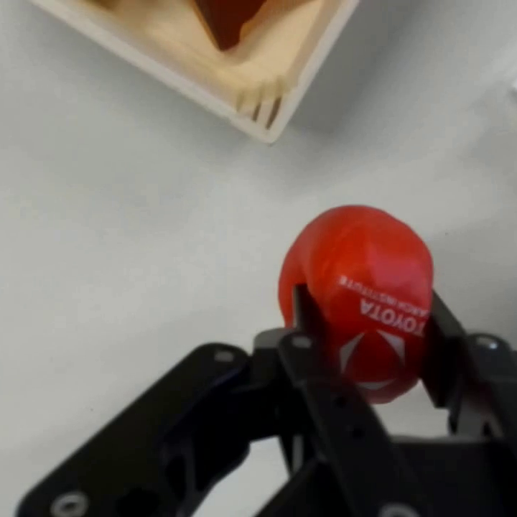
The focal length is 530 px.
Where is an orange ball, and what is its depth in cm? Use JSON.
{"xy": [365, 277], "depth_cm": 14.1}
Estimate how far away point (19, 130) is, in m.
0.24
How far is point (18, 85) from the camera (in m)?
0.23
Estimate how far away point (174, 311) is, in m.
0.29
